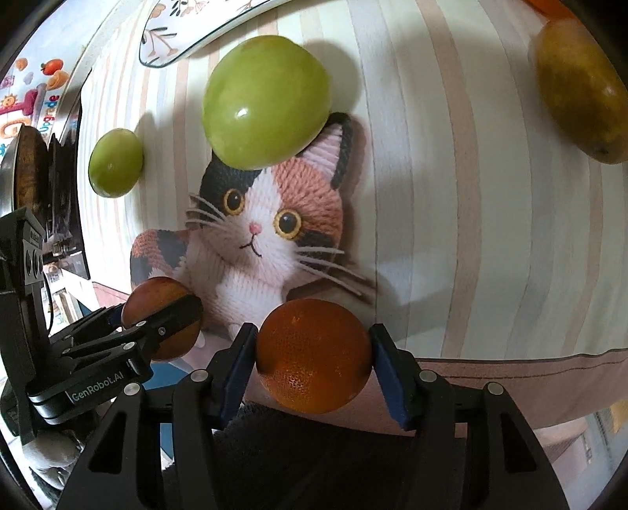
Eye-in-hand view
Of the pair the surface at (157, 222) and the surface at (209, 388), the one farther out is the surface at (157, 222).
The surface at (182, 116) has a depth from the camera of 0.137 m.
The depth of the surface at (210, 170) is 0.140 m.
